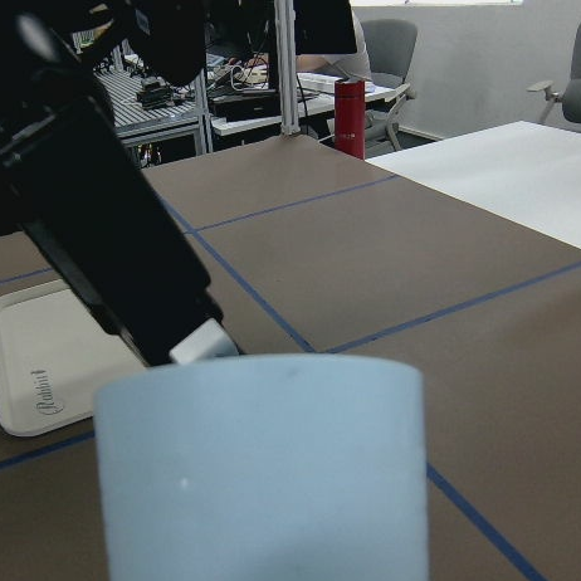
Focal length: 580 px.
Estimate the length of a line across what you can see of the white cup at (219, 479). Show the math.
Actual span ≈ 7.1 cm
Edge pixels: (101, 479), (425, 479)
Span in the image = 425 - 101 = 324 px
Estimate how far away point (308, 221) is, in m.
0.92
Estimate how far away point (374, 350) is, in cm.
61.4
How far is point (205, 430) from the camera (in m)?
0.11
